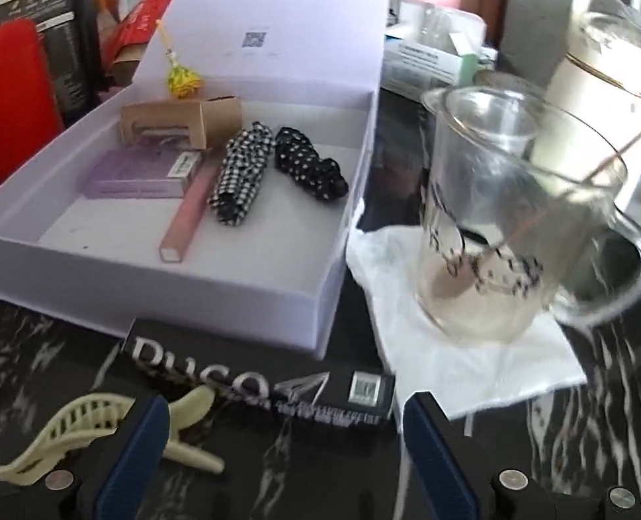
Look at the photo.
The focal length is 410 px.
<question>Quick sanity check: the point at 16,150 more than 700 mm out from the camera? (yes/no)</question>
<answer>no</answer>
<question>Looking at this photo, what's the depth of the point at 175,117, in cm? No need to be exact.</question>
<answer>28 cm, roughly.</answer>
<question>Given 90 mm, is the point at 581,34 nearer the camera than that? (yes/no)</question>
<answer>no</answer>
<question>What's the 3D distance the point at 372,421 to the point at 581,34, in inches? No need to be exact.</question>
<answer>11 in or so.</answer>
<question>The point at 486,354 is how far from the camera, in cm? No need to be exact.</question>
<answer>19 cm, roughly.</answer>
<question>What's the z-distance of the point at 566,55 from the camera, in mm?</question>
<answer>It's about 241 mm away.</answer>
